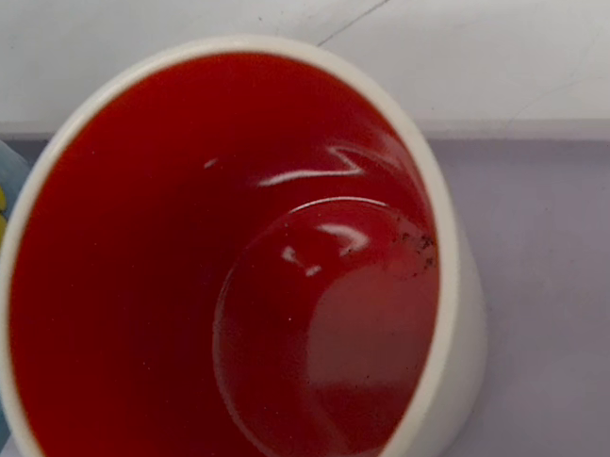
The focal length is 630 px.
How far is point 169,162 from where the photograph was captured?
0.472ft

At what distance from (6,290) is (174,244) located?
0.04m

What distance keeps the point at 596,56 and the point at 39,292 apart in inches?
6.11

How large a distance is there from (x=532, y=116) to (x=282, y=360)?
0.323 feet

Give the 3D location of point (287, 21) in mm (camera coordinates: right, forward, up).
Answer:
(-4, 219, 62)

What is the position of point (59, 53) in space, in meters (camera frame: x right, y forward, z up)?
(-0.083, 0.248, 0.055)

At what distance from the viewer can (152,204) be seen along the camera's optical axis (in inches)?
5.84

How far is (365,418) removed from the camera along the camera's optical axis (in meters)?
0.17

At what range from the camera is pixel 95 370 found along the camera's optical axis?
5.40 inches

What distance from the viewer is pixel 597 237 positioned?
0.16 meters

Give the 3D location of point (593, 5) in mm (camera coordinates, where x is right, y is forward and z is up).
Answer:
(86, 184, 61)

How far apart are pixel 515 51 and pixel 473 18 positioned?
1.7cm

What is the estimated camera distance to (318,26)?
0.21 meters

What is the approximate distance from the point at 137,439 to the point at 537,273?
10.8 centimetres

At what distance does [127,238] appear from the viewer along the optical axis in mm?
146

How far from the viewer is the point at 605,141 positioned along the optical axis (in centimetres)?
16.6

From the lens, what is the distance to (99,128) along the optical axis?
12.8cm

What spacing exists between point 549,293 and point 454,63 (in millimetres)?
73
